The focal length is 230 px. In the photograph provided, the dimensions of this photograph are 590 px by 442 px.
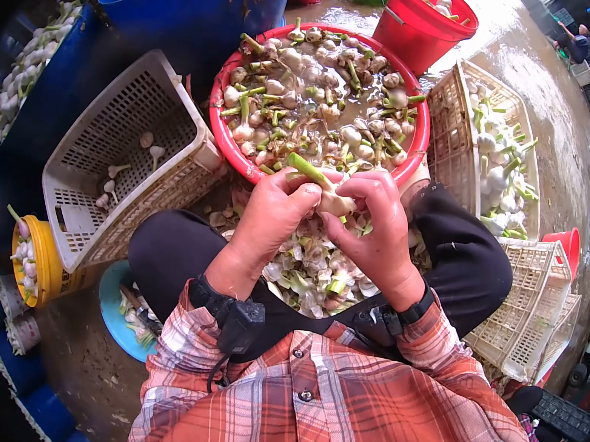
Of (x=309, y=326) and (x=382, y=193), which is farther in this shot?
(x=309, y=326)

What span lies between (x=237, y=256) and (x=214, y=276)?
0.035m

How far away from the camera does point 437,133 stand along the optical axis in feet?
1.988

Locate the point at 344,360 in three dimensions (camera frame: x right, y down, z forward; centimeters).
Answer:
(5.7, 16.7, 23.8)

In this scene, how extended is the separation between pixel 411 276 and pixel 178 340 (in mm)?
290

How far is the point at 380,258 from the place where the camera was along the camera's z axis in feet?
0.766

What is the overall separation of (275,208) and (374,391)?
0.209 metres

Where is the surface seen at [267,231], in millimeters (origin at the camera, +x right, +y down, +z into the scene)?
(-26, 10, 225)

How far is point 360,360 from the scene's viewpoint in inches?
8.97

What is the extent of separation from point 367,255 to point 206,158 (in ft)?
1.369

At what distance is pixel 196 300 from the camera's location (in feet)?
0.745

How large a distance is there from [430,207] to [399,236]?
355mm

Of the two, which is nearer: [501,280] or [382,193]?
[382,193]

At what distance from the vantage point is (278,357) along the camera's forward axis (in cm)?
27.5

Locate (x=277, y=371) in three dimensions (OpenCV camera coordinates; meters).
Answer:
(-0.023, 0.182, 0.240)

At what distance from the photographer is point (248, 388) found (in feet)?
0.610

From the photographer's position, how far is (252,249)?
225 mm

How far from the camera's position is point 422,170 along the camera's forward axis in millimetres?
595

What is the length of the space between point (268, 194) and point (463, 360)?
343mm

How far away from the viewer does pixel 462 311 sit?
0.284 metres
